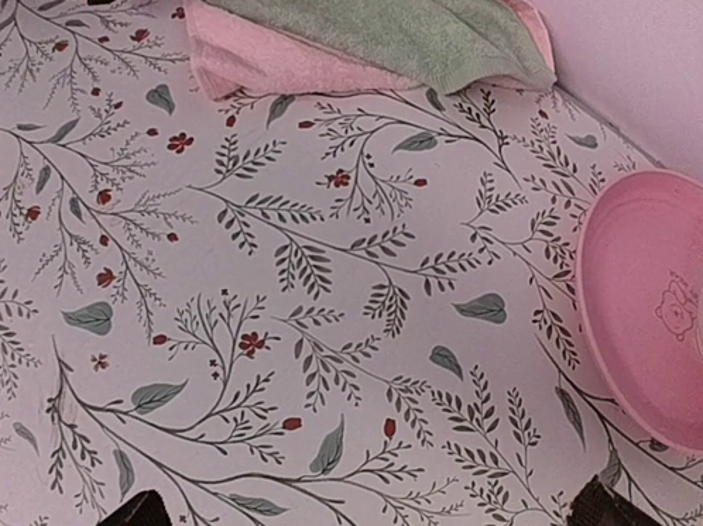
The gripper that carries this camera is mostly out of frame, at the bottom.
Query: how much further does the gripper need to advance to be level with the green towel near 373,2
I need it in cm. Return JSON.
Result: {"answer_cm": 29.7}
Query: In the wrist camera image, does the gripper need to move up or down to point straight at the green towel near 373,2? Return JSON.
Result: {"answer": "up"}
Query: Is the green towel near 373,2 left or right of the gripper, and by how much (cm)? Return JSON. Count left as positive.
Result: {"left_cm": -0.6}
